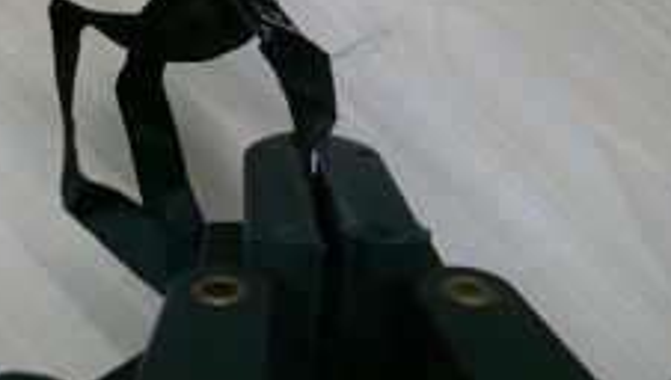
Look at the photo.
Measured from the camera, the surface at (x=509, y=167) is 9.1 inches away.
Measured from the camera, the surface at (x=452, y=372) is 2.6 inches away.
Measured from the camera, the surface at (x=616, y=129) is 9.5 inches away.
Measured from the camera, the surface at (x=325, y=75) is 5.1 inches away.
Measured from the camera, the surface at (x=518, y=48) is 9.4 inches away.
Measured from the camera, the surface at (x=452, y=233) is 8.8 inches away.
